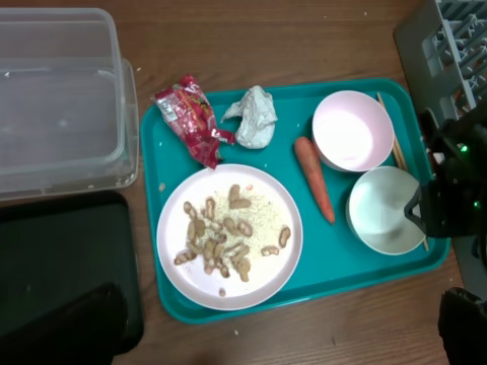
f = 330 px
Prompt: Grasp planning: width of the white plate at (200,285)? Give it in centimeters. Just the number.
Response: 18.7

Prompt: Distance of the white bowl at (383,191) from the lens? Give it in centimeters. Just the number.
Response: 46.1

